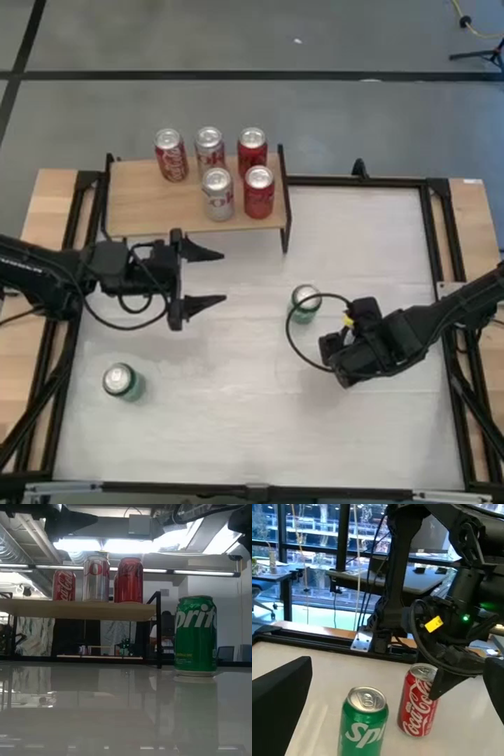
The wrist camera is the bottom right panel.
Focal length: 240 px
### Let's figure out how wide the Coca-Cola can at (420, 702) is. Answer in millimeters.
61mm

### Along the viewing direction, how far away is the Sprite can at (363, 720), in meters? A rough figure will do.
0.30m

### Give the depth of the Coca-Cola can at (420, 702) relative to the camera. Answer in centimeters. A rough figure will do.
39cm

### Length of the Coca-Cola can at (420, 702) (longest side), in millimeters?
128mm

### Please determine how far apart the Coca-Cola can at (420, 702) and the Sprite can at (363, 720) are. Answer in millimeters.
128mm

